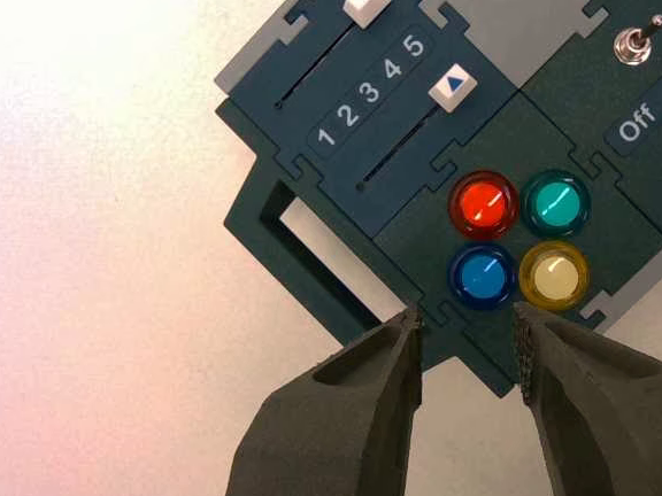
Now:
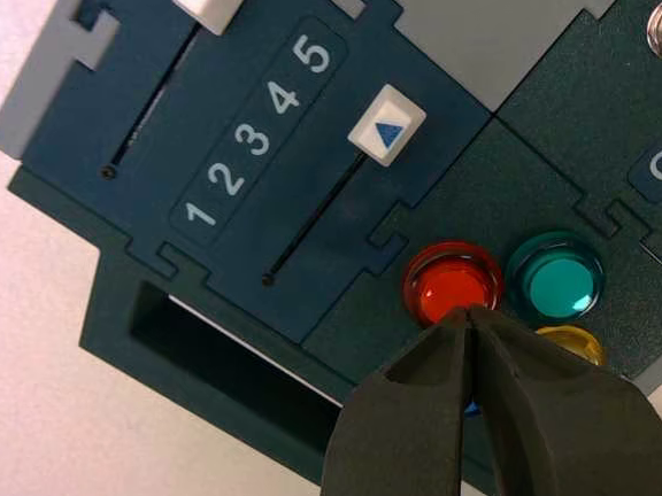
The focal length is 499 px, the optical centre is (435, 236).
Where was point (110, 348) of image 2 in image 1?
[243, 228]
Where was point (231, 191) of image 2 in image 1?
[349, 123]
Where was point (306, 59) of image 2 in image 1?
[409, 48]
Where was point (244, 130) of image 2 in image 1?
[365, 86]
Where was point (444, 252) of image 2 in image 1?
[480, 175]
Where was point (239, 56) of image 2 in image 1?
[371, 44]
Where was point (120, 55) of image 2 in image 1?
[303, 38]
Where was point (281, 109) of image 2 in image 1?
[389, 75]
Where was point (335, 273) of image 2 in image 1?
[405, 187]
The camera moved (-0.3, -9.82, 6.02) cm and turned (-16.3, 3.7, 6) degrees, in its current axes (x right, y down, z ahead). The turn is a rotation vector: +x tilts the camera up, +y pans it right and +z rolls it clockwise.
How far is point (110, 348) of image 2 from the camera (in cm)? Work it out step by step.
Same point in image 1: (243, 228)
Lens distortion: small
Without the rotation = (243, 228) rotated by (16.3, -3.7, -6) degrees = (188, 103)
Parallax in y = 103 − 348 = -245 px
Pixels from centre = 103 − 236 = -133 px
Depth = (focal length × move down − pixels from centre × move ahead) ÷ parallax = (499 × (-9.82) − (-133) × 6.02) ÷ (-245) = (-4900.18 − (-800.66)) ÷ (-245) = -4099.52 ÷ (-245) = 16.7 cm
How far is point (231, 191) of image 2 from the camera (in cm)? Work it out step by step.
Same point in image 1: (349, 123)
Lens distortion: small
Without the rotation = (349, 123) rotated by (16.3, -3.7, -6) degrees = (282, -31)
Parallax in y = -31 − 191 = -222 px
Pixels from centre = -31 − 236 = -267 px
Depth = (focal length × move down − pixels from centre × move ahead) ÷ parallax = (499 × (-9.82) − (-267) × 6.02) ÷ (-222) = (-4900.18 − (-1607.34)) ÷ (-222) = -3292.84 ÷ (-222) = 14.8 cm
